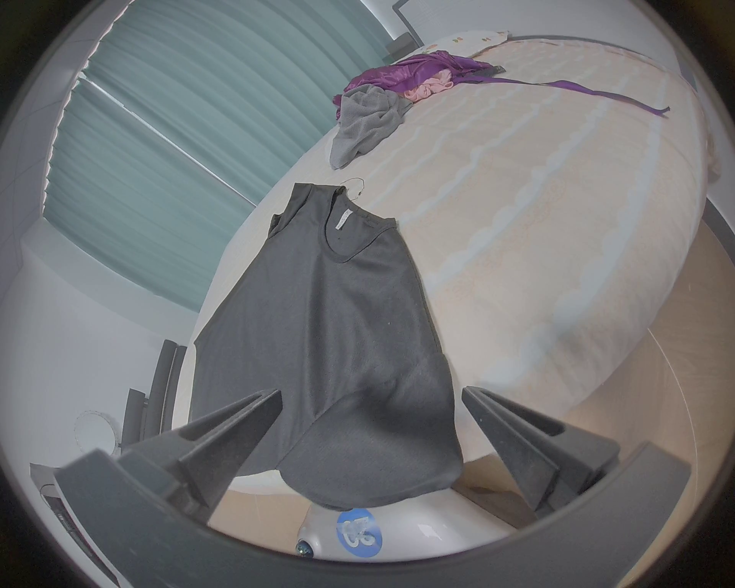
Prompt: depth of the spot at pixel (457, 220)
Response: It's about 153 millimetres away.

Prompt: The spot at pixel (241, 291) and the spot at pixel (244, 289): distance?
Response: Just about 20 millimetres.

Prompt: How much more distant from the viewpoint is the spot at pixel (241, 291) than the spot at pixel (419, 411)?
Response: It's 319 millimetres farther away.

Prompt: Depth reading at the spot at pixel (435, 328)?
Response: Looks like 125 millimetres.

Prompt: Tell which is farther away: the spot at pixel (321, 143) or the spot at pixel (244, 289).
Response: The spot at pixel (321, 143) sits farther back.

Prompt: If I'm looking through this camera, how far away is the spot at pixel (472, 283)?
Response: Looks like 123 millimetres.

